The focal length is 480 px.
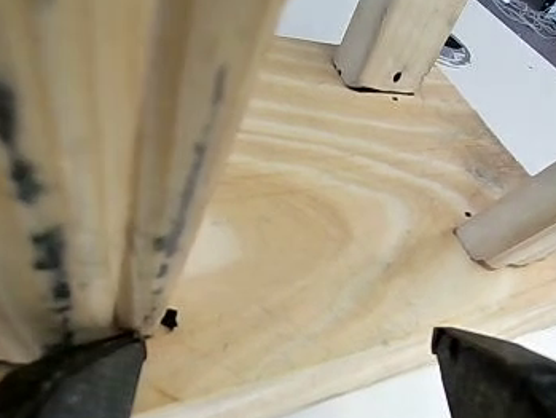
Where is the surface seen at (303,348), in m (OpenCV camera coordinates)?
(0.007, 0.036, 0.121)

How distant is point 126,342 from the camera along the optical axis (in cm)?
8.4

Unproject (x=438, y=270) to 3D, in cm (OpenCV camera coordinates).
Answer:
(5.5, 2.1, 16.1)

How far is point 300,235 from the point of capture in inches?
5.62

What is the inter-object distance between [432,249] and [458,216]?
1.13 inches

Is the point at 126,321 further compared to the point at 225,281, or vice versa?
the point at 225,281

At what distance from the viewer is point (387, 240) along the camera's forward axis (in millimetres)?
160

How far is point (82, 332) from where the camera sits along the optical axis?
0.274 feet

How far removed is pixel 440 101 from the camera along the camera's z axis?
24.5cm

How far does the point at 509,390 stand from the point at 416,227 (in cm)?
10.7

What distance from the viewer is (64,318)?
8.0 centimetres

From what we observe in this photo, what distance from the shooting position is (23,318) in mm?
78

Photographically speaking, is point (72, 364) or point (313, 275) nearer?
point (72, 364)

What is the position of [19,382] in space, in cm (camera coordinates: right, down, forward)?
(-3.5, 2.4, 6.6)

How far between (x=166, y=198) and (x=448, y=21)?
0.185 meters

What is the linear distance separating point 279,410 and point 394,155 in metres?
0.119

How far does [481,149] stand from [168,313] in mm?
172

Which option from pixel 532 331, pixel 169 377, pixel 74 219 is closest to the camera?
pixel 74 219

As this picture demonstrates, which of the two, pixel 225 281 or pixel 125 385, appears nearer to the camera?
pixel 125 385

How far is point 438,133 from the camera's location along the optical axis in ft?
0.735

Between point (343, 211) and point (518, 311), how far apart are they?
0.231 feet

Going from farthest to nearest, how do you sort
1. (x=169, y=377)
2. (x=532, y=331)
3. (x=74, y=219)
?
(x=532, y=331), (x=169, y=377), (x=74, y=219)

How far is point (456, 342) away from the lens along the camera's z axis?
89 mm
